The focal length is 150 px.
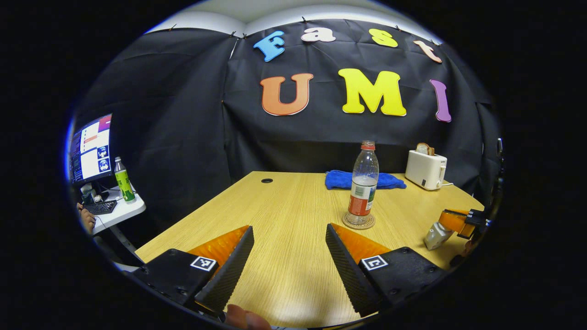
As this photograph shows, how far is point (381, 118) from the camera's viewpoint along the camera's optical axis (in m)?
0.588

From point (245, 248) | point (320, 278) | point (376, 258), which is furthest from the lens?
point (320, 278)

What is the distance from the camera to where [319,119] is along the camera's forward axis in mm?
667

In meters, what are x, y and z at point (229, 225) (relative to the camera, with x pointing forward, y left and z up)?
(0.311, 0.155, -0.158)

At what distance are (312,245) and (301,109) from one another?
66.4cm

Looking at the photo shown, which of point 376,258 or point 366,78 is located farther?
point 366,78

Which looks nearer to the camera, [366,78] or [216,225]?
[216,225]

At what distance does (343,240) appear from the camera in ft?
0.350

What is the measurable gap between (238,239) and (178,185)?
0.659m

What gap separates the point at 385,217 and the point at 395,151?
0.464 metres

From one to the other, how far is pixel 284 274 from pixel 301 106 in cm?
74.4

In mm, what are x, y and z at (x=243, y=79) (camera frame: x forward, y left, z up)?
(677, 289, 592)

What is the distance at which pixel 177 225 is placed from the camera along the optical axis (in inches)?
10.60

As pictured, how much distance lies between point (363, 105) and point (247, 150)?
0.673 metres

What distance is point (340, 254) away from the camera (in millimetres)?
94

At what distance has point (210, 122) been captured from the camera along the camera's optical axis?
2.135 ft

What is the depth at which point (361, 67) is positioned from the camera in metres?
0.538

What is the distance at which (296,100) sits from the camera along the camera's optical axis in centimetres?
67.5

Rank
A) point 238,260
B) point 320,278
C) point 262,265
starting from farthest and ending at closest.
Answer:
point 262,265, point 320,278, point 238,260

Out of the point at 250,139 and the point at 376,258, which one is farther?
the point at 250,139

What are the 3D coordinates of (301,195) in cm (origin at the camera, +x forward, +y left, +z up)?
(49.0, -3.0, -10.3)

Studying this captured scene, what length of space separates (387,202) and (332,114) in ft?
1.662

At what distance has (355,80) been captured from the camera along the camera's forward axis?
570 millimetres
